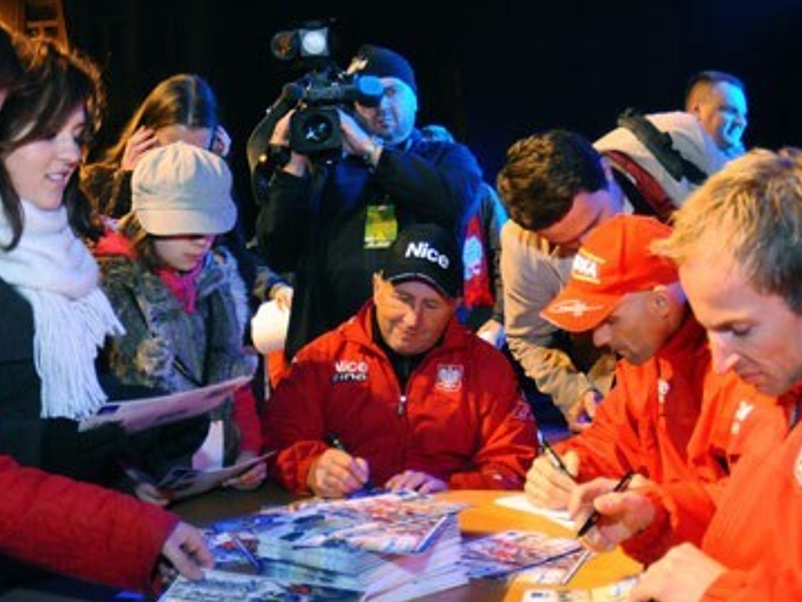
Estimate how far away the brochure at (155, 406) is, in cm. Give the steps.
Opposite edges: (79, 425), (233, 395)
Physical size ≈ 30.9 cm
Apparent size = √((233 - 79)² + (425 - 395)²) = 157 px
Focal length ≈ 1170 px
Depth = focal length × physical size / apparent size = 1170 × 30.9 / 157 = 230.3 cm
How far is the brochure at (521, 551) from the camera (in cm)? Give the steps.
Opposite edges: (463, 566), (576, 541)
Physical size ≈ 22.8 cm
Apparent size = √((576 - 463)² + (566 - 541)²) = 116 px
Depth = focal length × physical size / apparent size = 1170 × 22.8 / 116 = 230.0 cm
